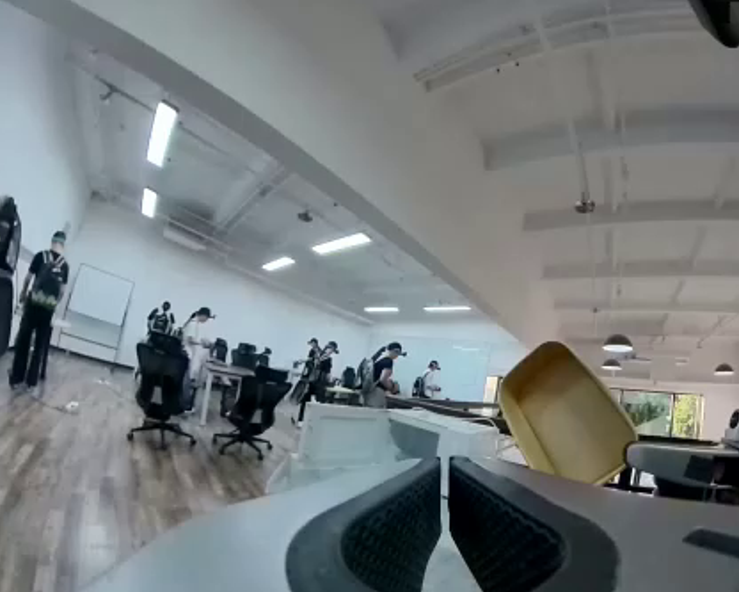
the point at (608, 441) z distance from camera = 0.17 meters
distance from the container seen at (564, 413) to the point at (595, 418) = 0.04 meters
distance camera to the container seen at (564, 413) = 0.22 meters
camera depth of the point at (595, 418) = 0.19 meters
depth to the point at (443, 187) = 2.23 meters
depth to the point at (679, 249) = 2.41 meters
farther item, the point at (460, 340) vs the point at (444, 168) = the point at (460, 340)
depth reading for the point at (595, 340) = 4.99 meters
